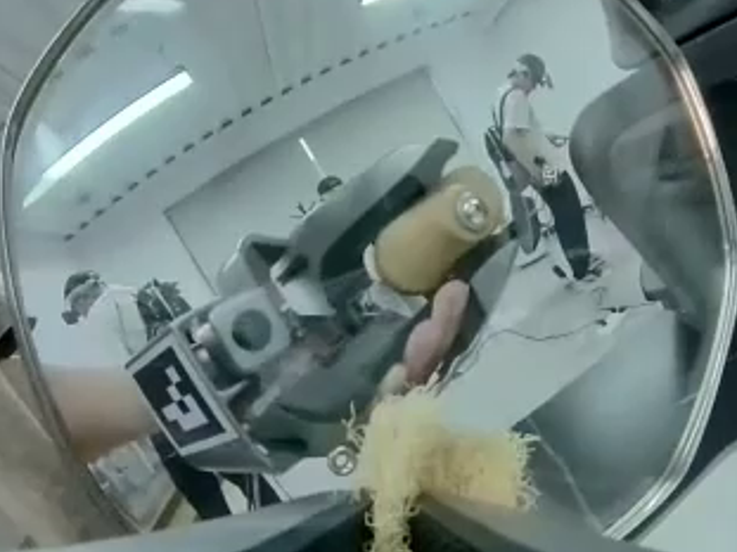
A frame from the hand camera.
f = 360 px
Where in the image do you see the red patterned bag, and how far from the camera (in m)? I can't see the red patterned bag here.
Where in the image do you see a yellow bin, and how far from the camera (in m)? I'd need a view that shows the yellow bin, and this one doesn't.
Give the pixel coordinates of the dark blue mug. I can't spot any dark blue mug.
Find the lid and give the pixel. (359, 124)
